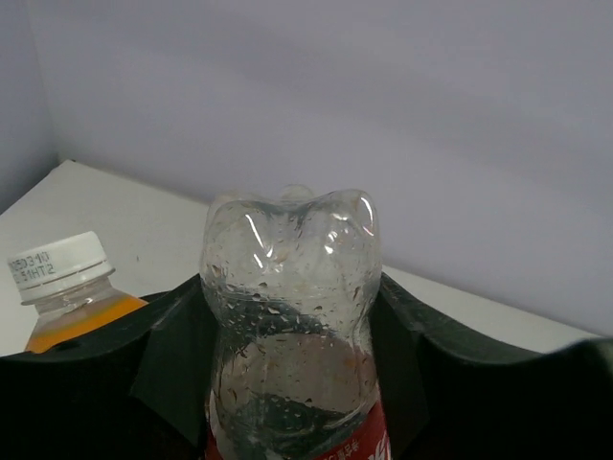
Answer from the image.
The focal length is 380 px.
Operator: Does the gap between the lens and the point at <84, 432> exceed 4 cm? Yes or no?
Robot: yes
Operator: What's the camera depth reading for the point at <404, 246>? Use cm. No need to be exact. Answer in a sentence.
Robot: It's 59 cm away.
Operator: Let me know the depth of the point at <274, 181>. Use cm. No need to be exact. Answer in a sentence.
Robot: The depth is 55 cm.
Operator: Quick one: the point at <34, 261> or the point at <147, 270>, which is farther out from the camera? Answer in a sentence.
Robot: The point at <147, 270> is more distant.
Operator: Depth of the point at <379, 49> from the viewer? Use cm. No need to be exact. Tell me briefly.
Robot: Somewhere near 40 cm.
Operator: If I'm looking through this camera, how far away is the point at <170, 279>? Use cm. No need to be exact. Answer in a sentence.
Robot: I'd say 49 cm.
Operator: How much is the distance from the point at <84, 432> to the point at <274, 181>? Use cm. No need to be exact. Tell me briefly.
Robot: roughly 50 cm
